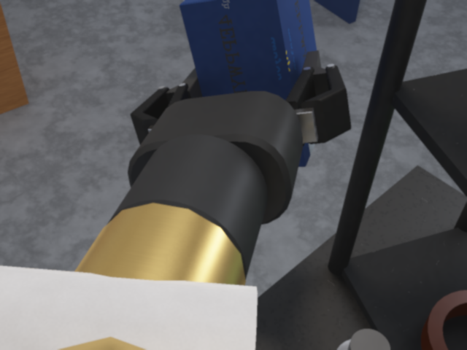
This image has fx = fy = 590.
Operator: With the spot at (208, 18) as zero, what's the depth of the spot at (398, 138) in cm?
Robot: Around 134.8 cm deeper.
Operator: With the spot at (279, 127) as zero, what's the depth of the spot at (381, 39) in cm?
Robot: Around 179.6 cm deeper.
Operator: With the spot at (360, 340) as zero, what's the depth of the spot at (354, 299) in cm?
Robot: Around 13.6 cm deeper.
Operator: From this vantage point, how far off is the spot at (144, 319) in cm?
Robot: About 16.7 cm.
